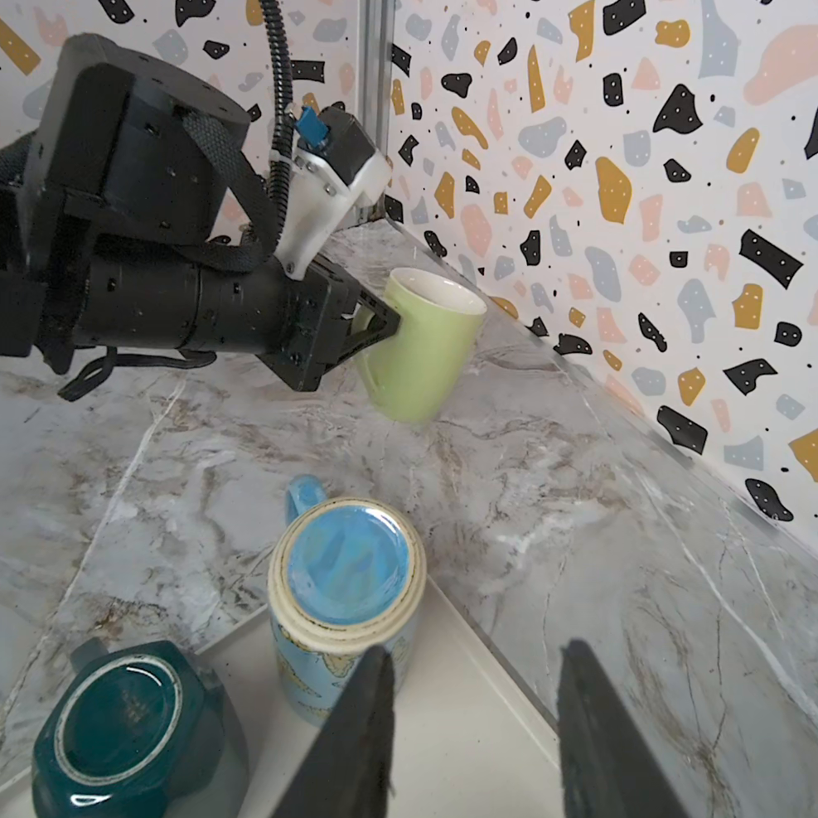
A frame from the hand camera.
(1) How far ahead along the tool axis is the pale green ceramic mug from the TCP?
(A) 32.9 centimeters
(B) 64.1 centimeters
(C) 124.9 centimeters
(D) 243.5 centimeters
Solution: A
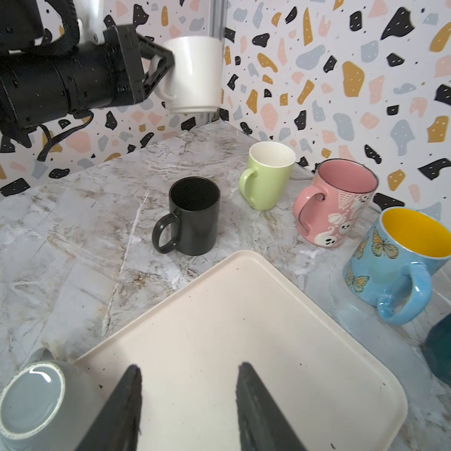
(2) How far ahead along the tool axis is the black mug at [194, 191] from the TCP?
(A) 16.8 centimeters
(B) 35.8 centimeters
(C) 76.6 centimeters
Solution: B
